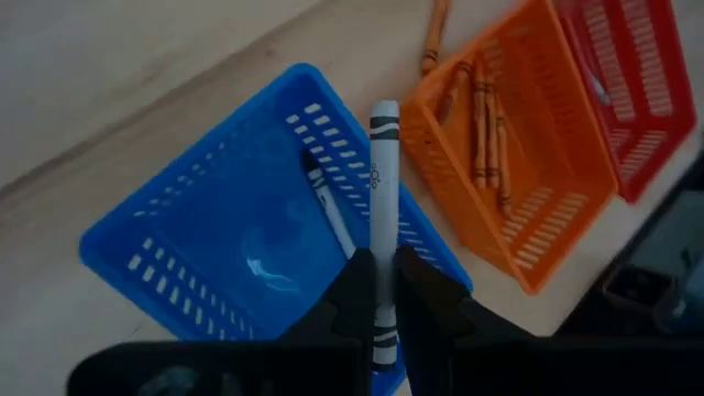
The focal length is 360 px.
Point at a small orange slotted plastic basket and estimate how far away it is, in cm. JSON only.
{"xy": [563, 180], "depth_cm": 27.6}
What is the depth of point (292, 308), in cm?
22.2
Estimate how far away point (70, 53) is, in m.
0.163
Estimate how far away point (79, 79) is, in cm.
16.5
